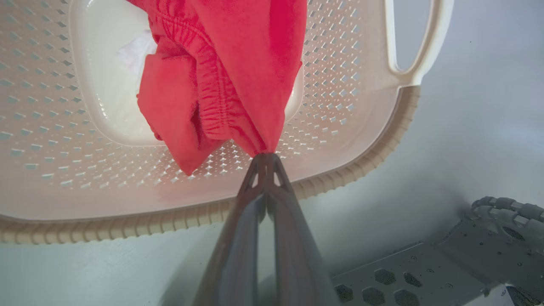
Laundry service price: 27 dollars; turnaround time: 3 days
distance from camera to the clothes at pixel column 230, row 63, in cm? No need to be exact. Use a full sentence.

The camera sees the clothes at pixel column 230, row 63 at a depth of 14 centimeters.

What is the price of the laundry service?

The laundry service costs 27 dollars.

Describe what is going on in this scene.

A gripper is holding a piece of red fabric over a cream basket with small holes in its sides. The basket sits on a pale surface, and part of a grey container with larger holes shows in the lower right corner.

Could you estimate how far the spot at pixel column 336, row 129 is from the camera, in cm? No need to be exact. Use a full sentence.

Looking through the camera, the spot at pixel column 336, row 129 is about 20 centimeters away.

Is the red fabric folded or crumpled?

Crumpled

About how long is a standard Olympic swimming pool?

A standard Olympic swimming pool is 50 metres long.

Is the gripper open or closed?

Closed on the red fabric

Tell me how far into the scene the spot at pixel column 97, row 204 sits, measured from the camera. Use cm. No need to be exact. Use a full sentence.

Judging by eye, the spot at pixel column 97, row 204 is 13 centimeters from the camera.

